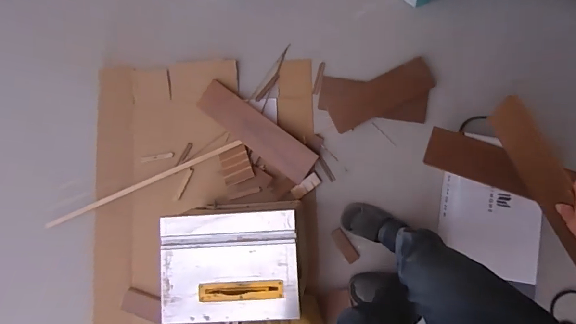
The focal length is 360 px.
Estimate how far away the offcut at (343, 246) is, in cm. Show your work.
Edges: (333, 229), (355, 261)
Physical size ≈ 13.9 cm
Size in the image = sqrt((355 - 333)^2 + (261 - 229)^2) = 39 px
Distance from the camera = focal length * physical size / size in the image = 360 * 13.9 / 39 = 128.3 cm
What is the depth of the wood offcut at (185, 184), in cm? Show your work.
Edges: (191, 167), (176, 200)
Physical size ≈ 13.5 cm
Size in the image = sqrt((191 - 176)^2 + (200 - 167)^2) = 36 px
Distance from the camera = focal length * physical size / size in the image = 360 * 13.5 / 36 = 135.0 cm
